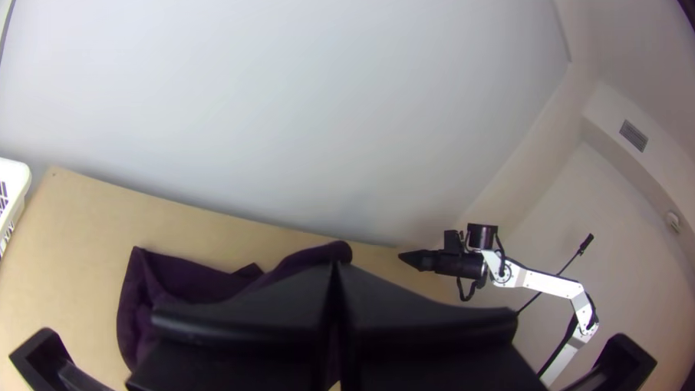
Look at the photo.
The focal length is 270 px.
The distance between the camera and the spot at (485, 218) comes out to 140 cm.
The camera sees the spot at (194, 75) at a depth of 43 cm.
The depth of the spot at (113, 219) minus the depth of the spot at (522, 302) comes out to -127 cm.
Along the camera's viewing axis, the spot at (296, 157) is 66 cm out.
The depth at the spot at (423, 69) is 64 cm.
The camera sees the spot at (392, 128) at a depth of 73 cm.
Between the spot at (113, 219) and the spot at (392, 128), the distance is 71 cm.
